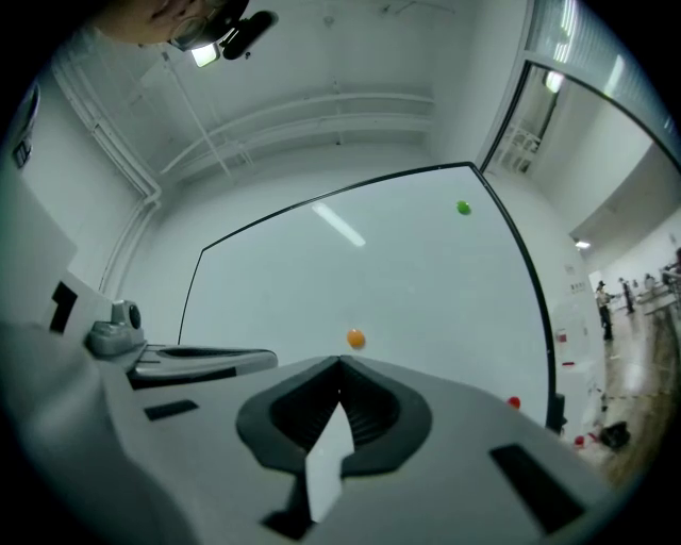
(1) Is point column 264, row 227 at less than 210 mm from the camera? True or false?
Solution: false
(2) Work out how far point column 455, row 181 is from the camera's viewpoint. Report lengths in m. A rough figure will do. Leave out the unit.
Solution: 0.33
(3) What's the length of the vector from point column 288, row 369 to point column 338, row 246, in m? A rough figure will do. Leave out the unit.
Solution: 0.32
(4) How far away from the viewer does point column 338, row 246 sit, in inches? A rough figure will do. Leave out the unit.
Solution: 15
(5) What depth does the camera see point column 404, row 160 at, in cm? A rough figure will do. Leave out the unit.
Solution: 149
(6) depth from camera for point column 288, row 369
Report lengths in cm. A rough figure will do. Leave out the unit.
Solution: 8
